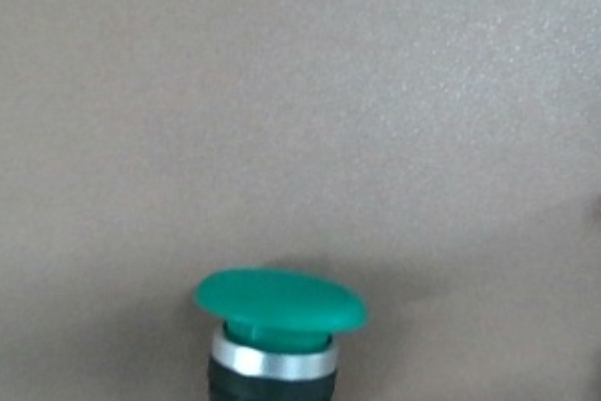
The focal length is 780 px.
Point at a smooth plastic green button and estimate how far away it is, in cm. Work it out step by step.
Location: (279, 305)
Opposite edges: (209, 310), (365, 310)
Span in pixels = 365 - 209 = 156 px
Physical span ≈ 3.4 cm
Distance from the camera = focal length * physical span / span in pixels = 780 * 3.4 / 156 = 17.0 cm
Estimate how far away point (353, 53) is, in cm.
18.7
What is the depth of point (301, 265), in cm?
19.3
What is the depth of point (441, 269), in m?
0.193
